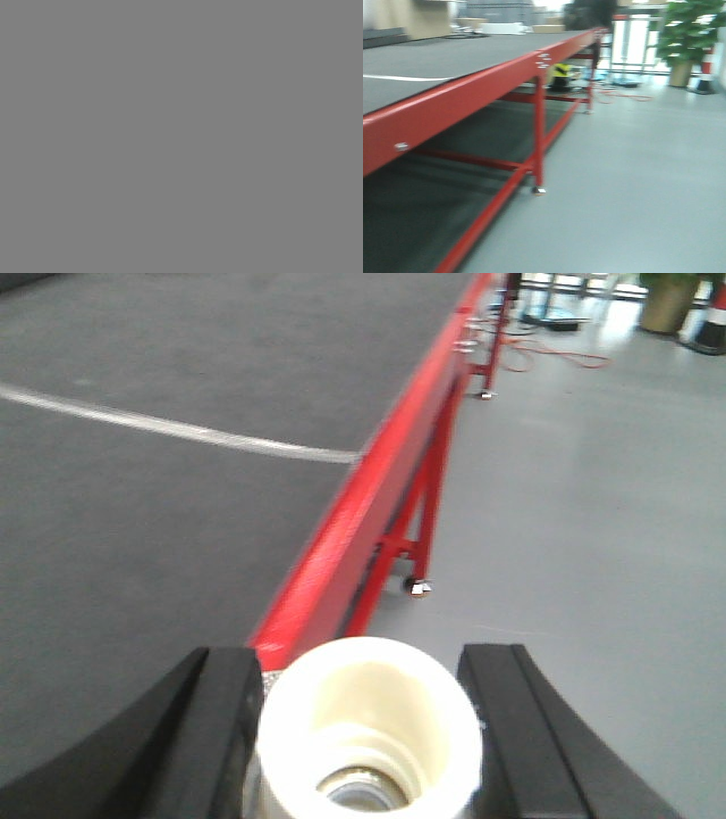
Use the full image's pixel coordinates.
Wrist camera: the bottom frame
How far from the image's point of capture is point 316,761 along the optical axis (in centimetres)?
10.3

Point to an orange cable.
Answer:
(556,352)

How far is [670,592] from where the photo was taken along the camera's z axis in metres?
2.173

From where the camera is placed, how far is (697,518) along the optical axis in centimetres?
262.7

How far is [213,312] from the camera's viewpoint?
3.486 feet

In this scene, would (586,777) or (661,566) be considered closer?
(586,777)

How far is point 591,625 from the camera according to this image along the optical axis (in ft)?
6.620

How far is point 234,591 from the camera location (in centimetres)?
49.5

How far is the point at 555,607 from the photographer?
2.084 m

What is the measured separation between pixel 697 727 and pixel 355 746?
1959mm

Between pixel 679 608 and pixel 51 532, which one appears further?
pixel 679 608

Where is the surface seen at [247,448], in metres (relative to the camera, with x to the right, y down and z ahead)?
(-0.129, -0.092, 0.708)

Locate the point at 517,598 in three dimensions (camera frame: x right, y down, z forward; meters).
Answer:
(0.638, 0.294, 2.114)

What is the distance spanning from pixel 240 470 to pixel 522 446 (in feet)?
9.143

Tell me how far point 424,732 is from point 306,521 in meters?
0.483

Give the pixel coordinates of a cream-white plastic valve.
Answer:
(369,710)

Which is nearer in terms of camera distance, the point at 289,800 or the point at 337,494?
the point at 289,800

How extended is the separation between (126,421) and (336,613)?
0.401 meters

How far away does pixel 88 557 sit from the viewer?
0.534 metres
